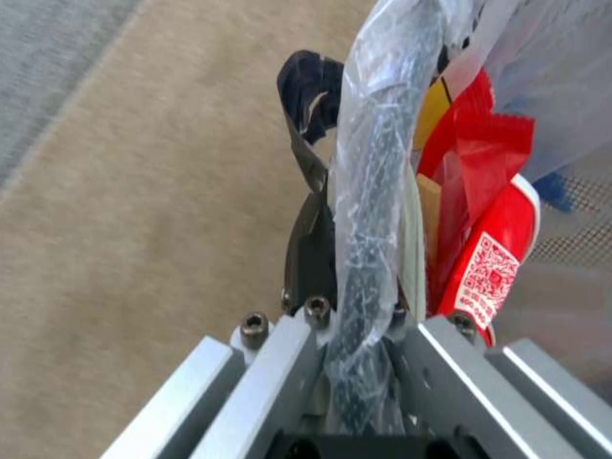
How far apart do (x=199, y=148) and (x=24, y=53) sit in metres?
0.270

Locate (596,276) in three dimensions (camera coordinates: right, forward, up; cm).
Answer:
(18.0, 19.5, -2.2)

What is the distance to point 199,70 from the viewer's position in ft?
1.436

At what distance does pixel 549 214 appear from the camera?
208mm

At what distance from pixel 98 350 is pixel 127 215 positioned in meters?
0.115

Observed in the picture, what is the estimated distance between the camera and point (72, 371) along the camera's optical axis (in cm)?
31.0

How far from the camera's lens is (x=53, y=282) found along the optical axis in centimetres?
33.3

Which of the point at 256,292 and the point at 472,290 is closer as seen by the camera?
the point at 472,290

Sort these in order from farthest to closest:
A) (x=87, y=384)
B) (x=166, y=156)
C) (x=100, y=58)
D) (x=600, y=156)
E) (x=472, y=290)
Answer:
1. (x=100, y=58)
2. (x=166, y=156)
3. (x=87, y=384)
4. (x=600, y=156)
5. (x=472, y=290)

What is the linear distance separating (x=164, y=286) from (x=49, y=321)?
11.6 cm

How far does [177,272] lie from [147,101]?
18.8cm

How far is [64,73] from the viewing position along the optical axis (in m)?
0.420

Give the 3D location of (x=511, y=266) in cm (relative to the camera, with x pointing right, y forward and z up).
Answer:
(9.7, 14.8, -1.3)

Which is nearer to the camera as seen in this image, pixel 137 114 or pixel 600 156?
pixel 600 156

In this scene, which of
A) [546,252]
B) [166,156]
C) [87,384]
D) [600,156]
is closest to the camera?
[600,156]

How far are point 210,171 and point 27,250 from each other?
20.7 cm

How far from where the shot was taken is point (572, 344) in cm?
19.8

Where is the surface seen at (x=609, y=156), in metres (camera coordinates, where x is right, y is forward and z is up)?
(0.178, 0.185, 0.032)

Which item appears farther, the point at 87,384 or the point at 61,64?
the point at 61,64

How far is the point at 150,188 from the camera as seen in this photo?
37.8 cm

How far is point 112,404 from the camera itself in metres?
0.305

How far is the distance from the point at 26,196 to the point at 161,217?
0.154m

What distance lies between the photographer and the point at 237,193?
1.272ft
